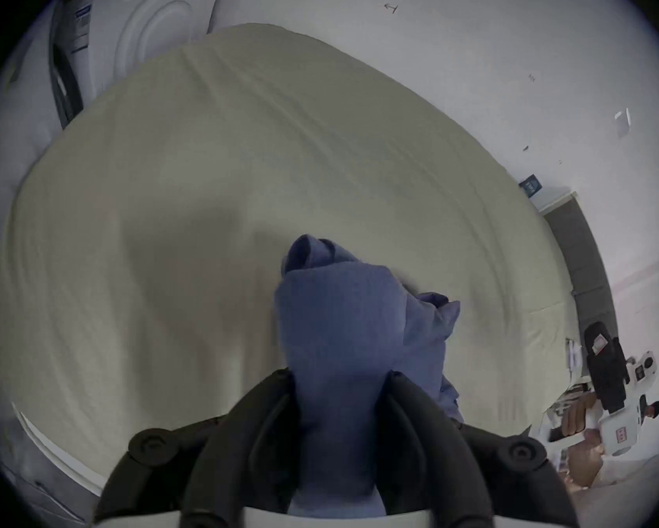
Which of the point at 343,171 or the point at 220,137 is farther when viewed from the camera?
the point at 343,171

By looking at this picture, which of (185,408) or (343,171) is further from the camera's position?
(343,171)

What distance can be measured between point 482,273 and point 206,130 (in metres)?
0.472

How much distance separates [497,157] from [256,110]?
4.079 feet

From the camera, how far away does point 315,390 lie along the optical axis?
0.280 feet

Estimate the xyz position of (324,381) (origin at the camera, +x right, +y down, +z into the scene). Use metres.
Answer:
(-0.003, 0.050, 0.086)

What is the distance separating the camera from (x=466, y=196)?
1.366 feet

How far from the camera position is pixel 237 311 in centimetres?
15.8

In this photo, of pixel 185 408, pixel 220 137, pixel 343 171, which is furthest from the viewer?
pixel 343 171

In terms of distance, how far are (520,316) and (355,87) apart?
659 millimetres

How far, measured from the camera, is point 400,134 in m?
0.395

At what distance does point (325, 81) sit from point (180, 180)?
1.310ft

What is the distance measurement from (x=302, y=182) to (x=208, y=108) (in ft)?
0.598

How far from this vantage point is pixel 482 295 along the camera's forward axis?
31.0 centimetres

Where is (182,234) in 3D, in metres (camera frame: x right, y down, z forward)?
(-0.123, -0.025, 0.160)

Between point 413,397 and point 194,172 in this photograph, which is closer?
point 413,397

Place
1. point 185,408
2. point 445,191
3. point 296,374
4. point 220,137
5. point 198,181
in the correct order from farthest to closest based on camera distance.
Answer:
point 445,191 > point 220,137 > point 198,181 > point 185,408 > point 296,374

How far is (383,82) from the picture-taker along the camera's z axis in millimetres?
554

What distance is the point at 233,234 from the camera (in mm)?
179

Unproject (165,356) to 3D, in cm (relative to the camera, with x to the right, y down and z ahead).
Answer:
(-11.8, 6.4, 12.1)

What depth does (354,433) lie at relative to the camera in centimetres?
7.4

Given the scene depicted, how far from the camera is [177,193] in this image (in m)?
0.169

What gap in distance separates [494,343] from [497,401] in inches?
4.15
